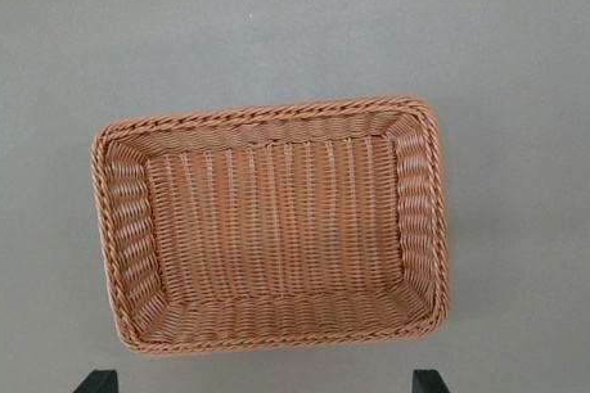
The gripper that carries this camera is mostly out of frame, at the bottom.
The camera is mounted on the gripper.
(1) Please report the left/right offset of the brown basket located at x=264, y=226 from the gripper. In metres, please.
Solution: 0.028 metres left.
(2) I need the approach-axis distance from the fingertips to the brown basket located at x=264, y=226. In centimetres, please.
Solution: Roughly 38.8 centimetres.
